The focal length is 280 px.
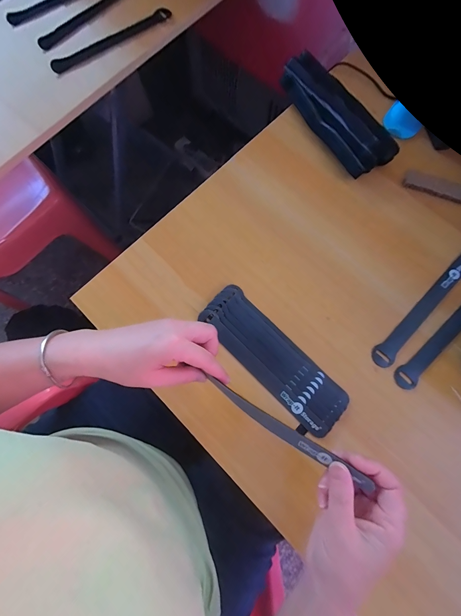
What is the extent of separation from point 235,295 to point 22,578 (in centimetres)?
28.7

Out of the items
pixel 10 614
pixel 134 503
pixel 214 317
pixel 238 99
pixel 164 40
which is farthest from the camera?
pixel 238 99

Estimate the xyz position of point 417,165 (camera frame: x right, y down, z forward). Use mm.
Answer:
(284, -216, 424)

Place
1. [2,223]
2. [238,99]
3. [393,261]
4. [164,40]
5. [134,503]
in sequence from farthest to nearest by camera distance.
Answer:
1. [238,99]
2. [2,223]
3. [164,40]
4. [393,261]
5. [134,503]

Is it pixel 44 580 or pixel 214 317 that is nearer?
pixel 44 580

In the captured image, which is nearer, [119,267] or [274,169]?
[119,267]

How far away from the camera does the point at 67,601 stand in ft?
0.492

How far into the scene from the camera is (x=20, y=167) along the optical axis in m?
0.604

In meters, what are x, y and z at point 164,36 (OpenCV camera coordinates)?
(-0.107, -0.439, 0.454)

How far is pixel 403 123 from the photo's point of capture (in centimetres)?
45.2

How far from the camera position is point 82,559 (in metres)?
0.162

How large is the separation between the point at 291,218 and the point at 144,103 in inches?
33.02

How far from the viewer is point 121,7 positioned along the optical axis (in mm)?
468

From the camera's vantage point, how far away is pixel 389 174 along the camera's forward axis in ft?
1.368

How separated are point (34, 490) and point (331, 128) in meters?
0.527

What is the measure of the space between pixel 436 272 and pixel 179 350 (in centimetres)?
36.0

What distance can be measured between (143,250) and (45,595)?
33.2 centimetres

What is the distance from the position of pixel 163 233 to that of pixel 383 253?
30.9 cm

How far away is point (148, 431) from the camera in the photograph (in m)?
0.407

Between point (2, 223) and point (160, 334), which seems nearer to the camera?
point (160, 334)

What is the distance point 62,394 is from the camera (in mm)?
375

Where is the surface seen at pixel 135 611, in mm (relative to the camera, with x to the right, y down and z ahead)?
(-53, 170, 157)

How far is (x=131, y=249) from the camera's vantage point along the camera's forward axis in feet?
1.250
